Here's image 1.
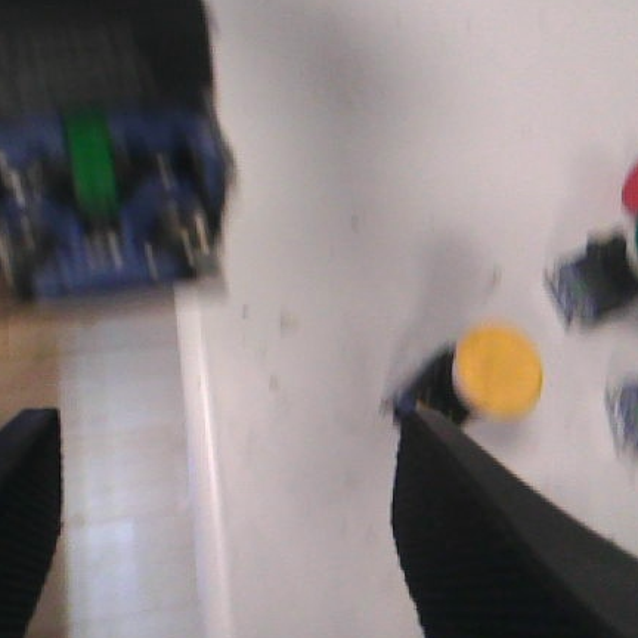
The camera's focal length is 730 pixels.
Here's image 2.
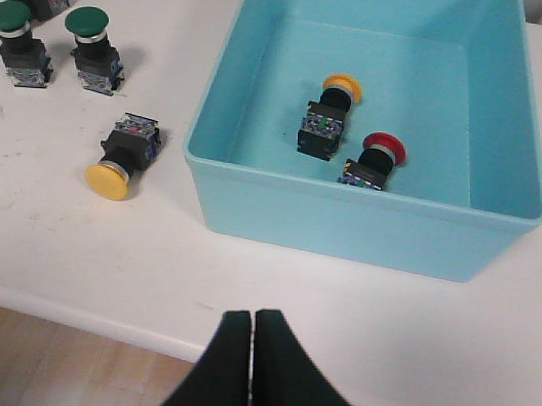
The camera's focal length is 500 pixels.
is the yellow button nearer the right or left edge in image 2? Left
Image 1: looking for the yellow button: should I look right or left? Right
